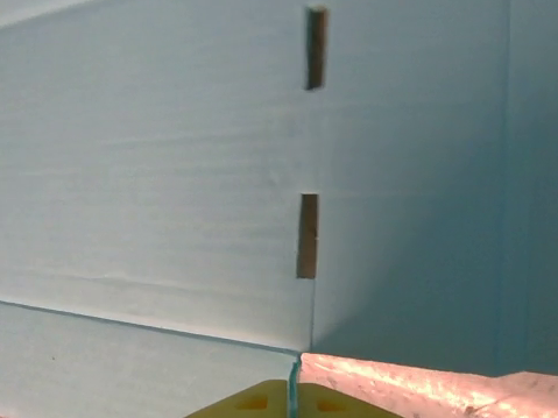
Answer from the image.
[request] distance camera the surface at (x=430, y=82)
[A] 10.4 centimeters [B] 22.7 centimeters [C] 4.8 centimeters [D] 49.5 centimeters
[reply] [A]
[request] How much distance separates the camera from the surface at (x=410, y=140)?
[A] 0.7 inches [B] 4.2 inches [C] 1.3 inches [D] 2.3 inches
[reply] [B]
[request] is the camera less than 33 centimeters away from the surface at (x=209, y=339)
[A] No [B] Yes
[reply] [B]
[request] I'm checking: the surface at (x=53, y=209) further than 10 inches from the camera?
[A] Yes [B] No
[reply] [B]
